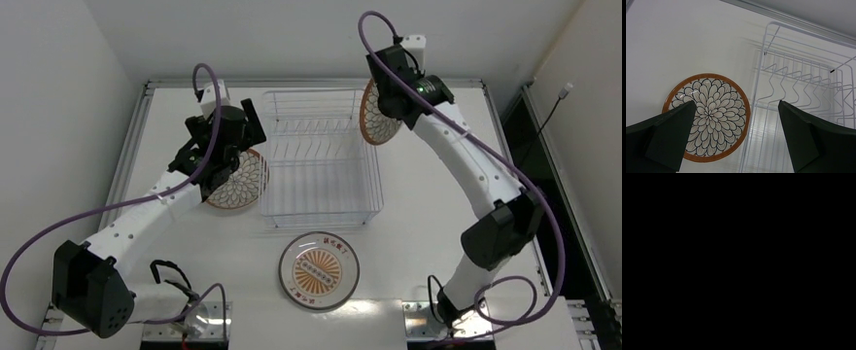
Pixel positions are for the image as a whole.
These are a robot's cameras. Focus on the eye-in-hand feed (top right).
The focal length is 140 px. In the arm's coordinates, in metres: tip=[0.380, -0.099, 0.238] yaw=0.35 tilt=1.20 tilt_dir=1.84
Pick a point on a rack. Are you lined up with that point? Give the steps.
Rack: at (798, 90)
Where the gripper would land if it went straight down: (721, 121)
Offset right in the image ~ 0.230 m
Offset up in the image ~ 0.095 m
Image right, in the arm's axes = (cos(yaw), sin(yaw)) = (cos(0.35), sin(0.35)) = (0.939, 0.343)
Image up, in the arm's axes = (-sin(yaw), cos(yaw)) = (-0.343, 0.939)
Move = offset right * image right + offset up * image up = 0.230 * (0.939, 0.343) + 0.095 * (-0.343, 0.939) = (0.183, 0.168) m
Target = tip + move = (0.380, -0.099) + (0.183, 0.168) = (0.563, 0.069) m
Distance to move = sqrt(0.183**2 + 0.168**2) = 0.248 m
Lined up (within 0.02 m)? 0.248 >= 0.02, so no
